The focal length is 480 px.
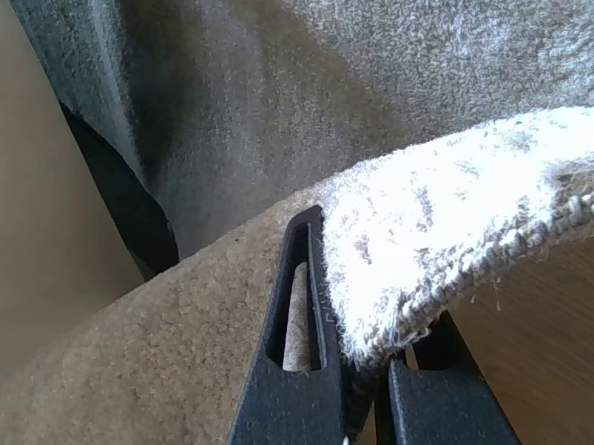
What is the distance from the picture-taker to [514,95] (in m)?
0.25

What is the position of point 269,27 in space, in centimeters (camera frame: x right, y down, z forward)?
(-2.0, -14.6, 36.1)

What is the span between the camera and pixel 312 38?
1.098 ft

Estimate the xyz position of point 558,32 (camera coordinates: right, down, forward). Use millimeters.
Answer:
(124, -90, 223)

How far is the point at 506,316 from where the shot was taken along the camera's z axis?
0.36 metres

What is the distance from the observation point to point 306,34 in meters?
0.34

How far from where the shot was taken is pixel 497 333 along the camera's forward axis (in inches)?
14.62

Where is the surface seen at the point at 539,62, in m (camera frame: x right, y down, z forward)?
(0.121, -0.080, 0.235)

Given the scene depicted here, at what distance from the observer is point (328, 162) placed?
1.228 ft

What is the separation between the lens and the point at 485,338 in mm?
382

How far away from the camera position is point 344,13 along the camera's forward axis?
307 millimetres

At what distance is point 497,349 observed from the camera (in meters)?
0.38
